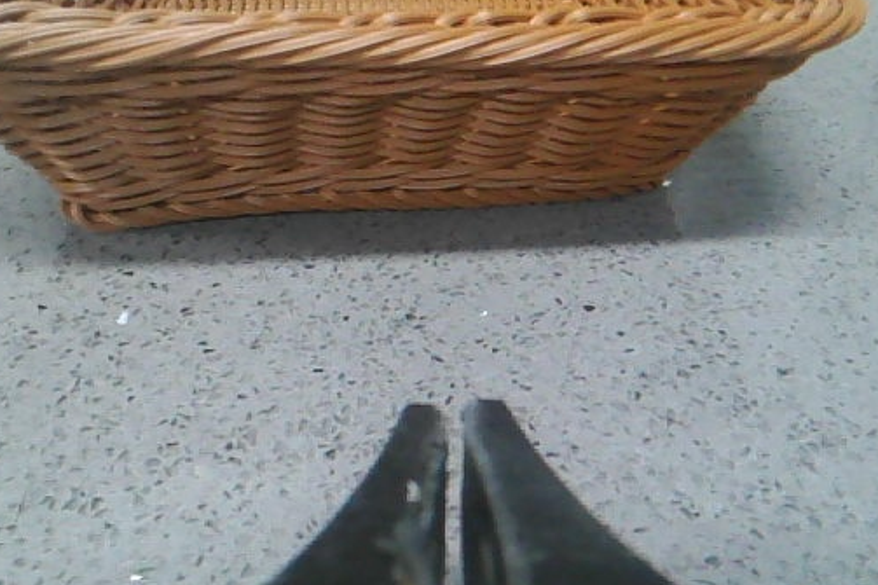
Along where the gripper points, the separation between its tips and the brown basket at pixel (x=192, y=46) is 3.3 inches.
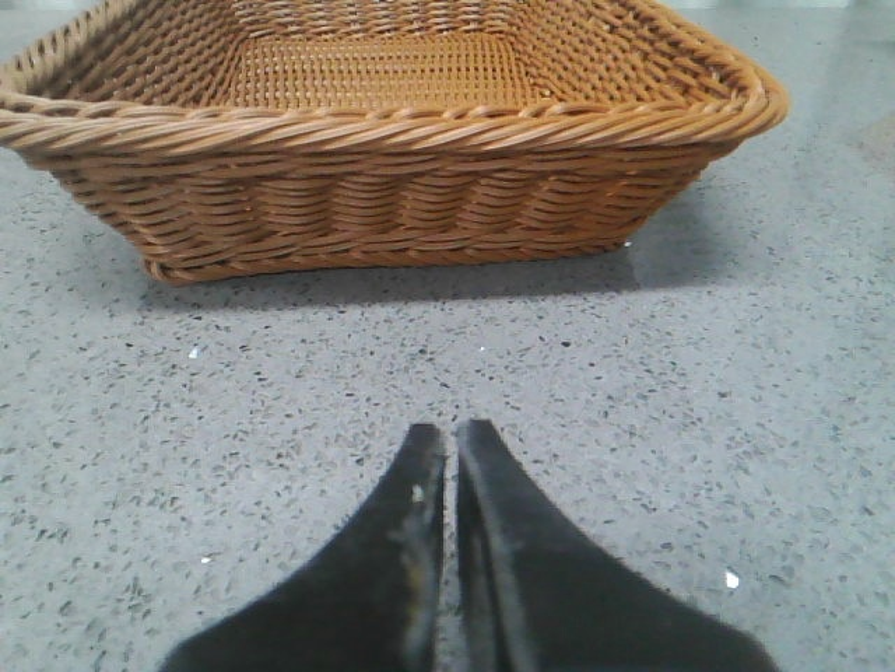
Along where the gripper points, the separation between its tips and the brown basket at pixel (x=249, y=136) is 3.4 inches.
